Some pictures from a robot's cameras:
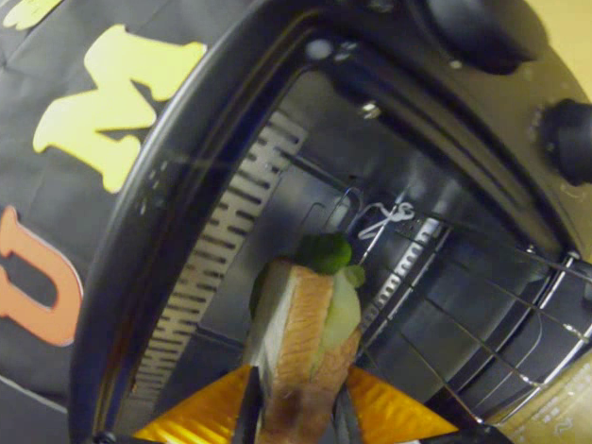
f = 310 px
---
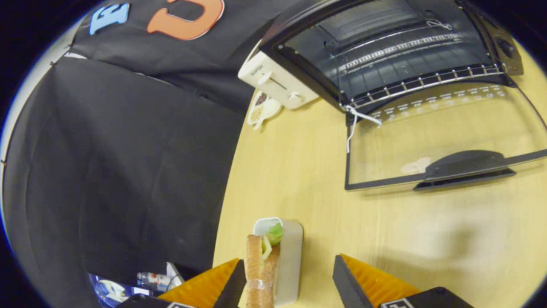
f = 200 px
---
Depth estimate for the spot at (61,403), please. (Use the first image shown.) 49.7 cm.
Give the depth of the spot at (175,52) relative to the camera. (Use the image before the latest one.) 47.3 cm.
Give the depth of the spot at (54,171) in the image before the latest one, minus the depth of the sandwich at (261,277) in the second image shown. 33.5 cm.
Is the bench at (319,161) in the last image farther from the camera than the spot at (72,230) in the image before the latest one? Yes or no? No.
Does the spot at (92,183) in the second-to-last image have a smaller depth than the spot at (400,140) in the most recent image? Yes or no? No.
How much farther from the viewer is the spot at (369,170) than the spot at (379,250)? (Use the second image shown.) 5.7 cm.
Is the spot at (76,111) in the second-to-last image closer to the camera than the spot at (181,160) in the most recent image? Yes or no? Yes.
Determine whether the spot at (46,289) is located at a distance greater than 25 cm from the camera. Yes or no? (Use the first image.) Yes.
